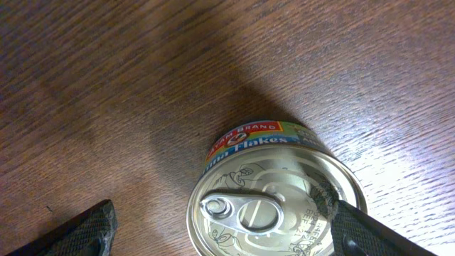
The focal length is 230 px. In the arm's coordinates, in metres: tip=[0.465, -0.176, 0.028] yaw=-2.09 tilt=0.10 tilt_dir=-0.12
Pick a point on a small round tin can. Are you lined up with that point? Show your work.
Small round tin can: pixel (274, 181)
Where the gripper would land: (225, 209)
Gap right in the image ~ 0.019 m
Gap up in the image ~ 0.013 m
Image right, in the arm's axes = (cos(yaw), sin(yaw)) = (cos(-2.09), sin(-2.09)) = (-0.496, -0.868)
Image up, in the arm's axes = (-sin(yaw), cos(yaw)) = (0.868, -0.496)
Move = gap right * image right + gap up * image up = 0.019 * (-0.496, -0.868) + 0.013 * (0.868, -0.496) = (0.002, -0.023) m
Target = tip + move = (0.465, -0.176) + (0.002, -0.023) = (0.467, -0.199) m
Length of the move = sqrt(0.002**2 + (-0.023)**2) = 0.023 m
Lined up (within 0.02 m)? 0.023 >= 0.02, so no
